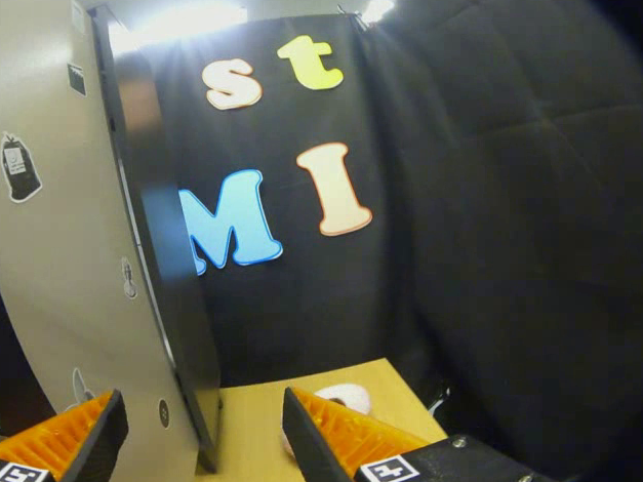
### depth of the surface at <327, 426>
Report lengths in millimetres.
110

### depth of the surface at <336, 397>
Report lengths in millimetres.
549

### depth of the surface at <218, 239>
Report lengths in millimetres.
882

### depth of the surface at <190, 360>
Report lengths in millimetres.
413

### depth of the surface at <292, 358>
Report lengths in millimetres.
898

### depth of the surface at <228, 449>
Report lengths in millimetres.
505

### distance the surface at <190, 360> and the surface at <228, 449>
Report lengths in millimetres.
286

